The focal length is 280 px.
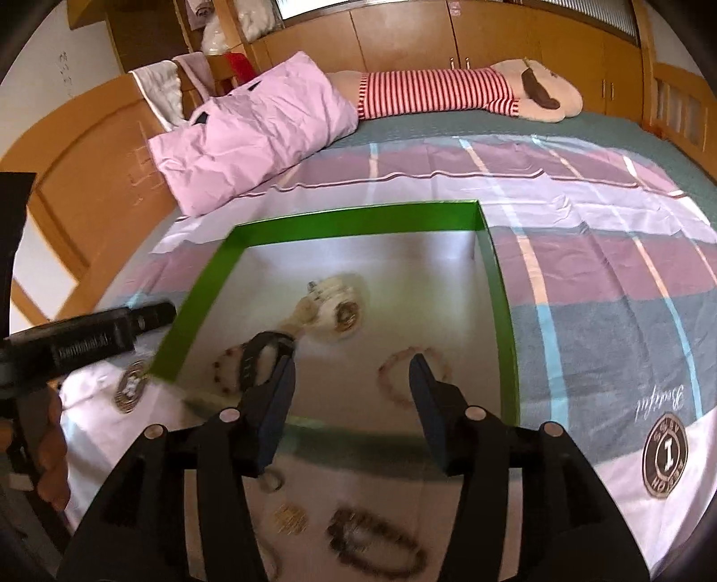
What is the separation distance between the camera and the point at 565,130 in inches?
20.62

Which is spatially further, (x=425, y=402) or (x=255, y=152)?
(x=255, y=152)

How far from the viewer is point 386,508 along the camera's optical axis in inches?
5.78

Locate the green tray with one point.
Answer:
(497, 286)

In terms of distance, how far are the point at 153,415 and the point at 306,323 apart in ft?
0.725

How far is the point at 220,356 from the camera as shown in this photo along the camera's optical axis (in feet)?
0.876

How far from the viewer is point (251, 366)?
7.62 inches

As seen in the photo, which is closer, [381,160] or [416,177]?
[416,177]

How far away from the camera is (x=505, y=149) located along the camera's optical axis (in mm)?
454

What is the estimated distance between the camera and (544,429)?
0.209 feet

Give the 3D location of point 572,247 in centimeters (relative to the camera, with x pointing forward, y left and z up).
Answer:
(25.6, -25.8, 5.3)

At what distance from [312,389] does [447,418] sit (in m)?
0.170

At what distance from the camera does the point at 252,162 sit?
0.541 meters

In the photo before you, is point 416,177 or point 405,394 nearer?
point 405,394

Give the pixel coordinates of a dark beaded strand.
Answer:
(374, 544)

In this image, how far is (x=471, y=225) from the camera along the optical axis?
0.252 metres

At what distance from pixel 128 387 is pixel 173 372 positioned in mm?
159

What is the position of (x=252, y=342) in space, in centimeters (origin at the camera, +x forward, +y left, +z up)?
(21.4, 8.7, -4.2)

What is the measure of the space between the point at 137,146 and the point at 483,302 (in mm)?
793
